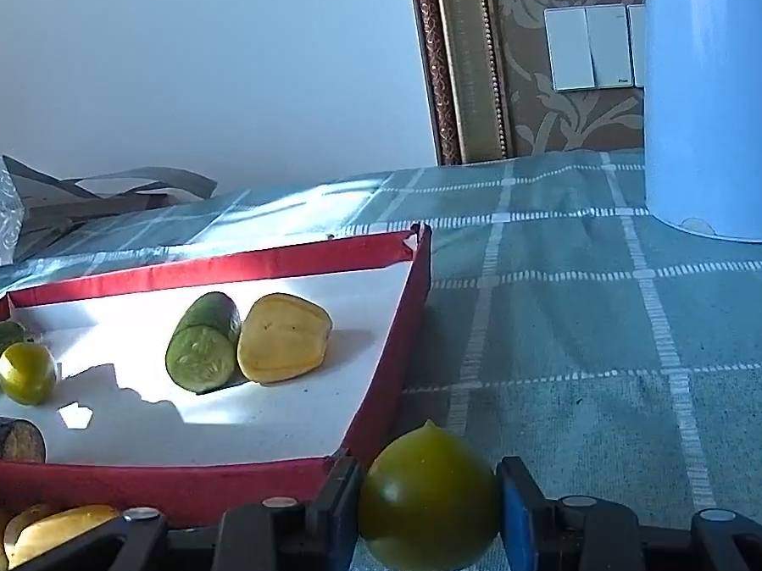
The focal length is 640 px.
**Question:** Standing equally far from each, which of the green round fruit at [429, 496] or the blue kettle would call for the longer focal length to fill the shot?
**Answer:** The green round fruit

**Question:** If the image were flipped so that left becomes right, which side of the green round fruit at [429, 496] would the yellow fruit at [282, 337] be on, left or right?
**Answer:** Right

**Question:** Suppose this picture is shown in a mirrored, selfie-style preview. Does the green round fruit at [429, 496] appear on the left or right side of the yellow fruit at [282, 337]?
**Answer:** Left

**Question:** First claim: the green round fruit at [429, 496] is nearer the camera than the small green fruit at [27, 374]. Second claim: the small green fruit at [27, 374] is nearer the camera than the green round fruit at [429, 496]. Which is false, the second claim or the first claim?
**Answer:** The second claim

**Question:** Should a centred tool travel away from or towards the left side of the frame to grab the blue kettle?
**Answer:** Away from

**Question:** If you tore the picture into two strips with a vertical tear separating the small green fruit at [27, 374] from the blue kettle, which strip would the blue kettle be on, the right or left strip?
**Answer:** Right

